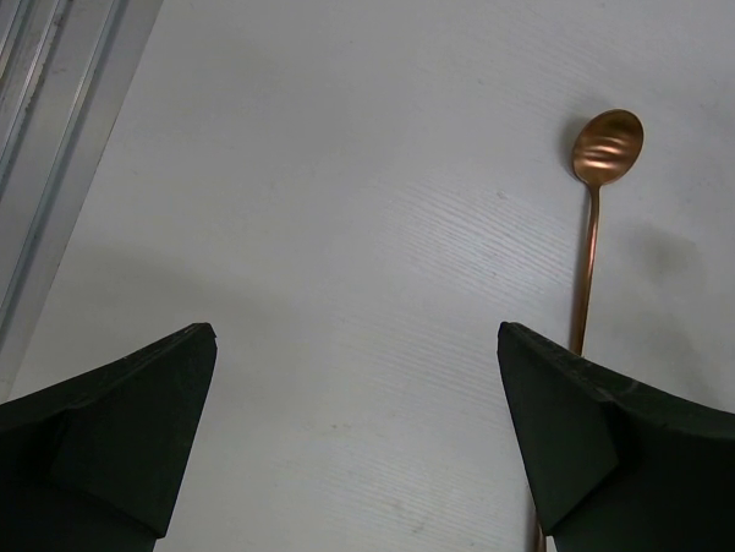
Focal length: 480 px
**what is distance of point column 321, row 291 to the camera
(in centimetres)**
31.4 cm

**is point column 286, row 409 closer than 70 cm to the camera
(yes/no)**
Yes

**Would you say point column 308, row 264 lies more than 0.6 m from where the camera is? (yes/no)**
No

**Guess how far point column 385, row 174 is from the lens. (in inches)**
12.4 in

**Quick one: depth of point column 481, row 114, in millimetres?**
321 mm

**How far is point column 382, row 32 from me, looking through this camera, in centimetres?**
31.0 cm

